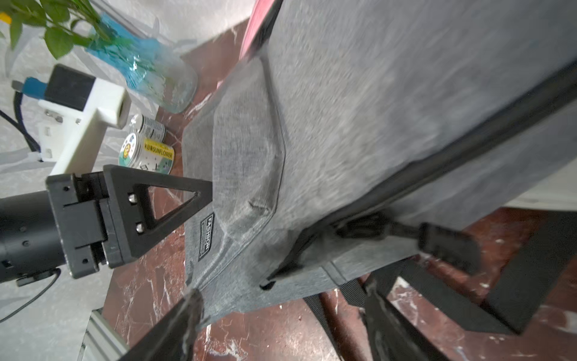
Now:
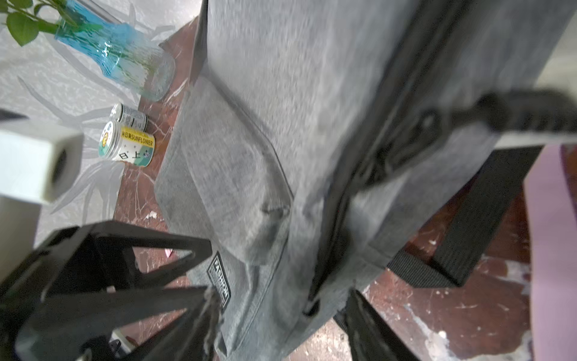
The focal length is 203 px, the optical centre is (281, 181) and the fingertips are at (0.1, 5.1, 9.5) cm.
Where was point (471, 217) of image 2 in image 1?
[528, 264]
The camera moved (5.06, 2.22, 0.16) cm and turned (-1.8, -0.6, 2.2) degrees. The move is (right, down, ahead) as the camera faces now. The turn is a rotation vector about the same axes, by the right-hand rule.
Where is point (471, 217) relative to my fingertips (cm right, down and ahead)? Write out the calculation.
Same point in image 1: (528, 264)
Lens distortion: small
Without the rotation = (528, 264) rotated by (1.8, 0.6, -2.2) degrees = (533, 248)
Shift in x = 533 - 471 = 62 px
Pixels from centre = 533 - 281 = 252 px
Depth = (focal length * move right - pixels from centre * move ahead) / shift = (203 * 5.06 - 252 * 0.16) / 62 = (1027.18 - 40.32) / 62 = 986.86 / 62 = 15.9 cm
Right of the camera: about 14.9 cm
Down from the camera: about 2.6 cm
Offset = (right, down, depth) - fingertips = (14.9, 2.6, 15.9) - (0.1, 5.1, 9.5) = (14.8, -2.5, 6.4) cm
Between the fingers? no
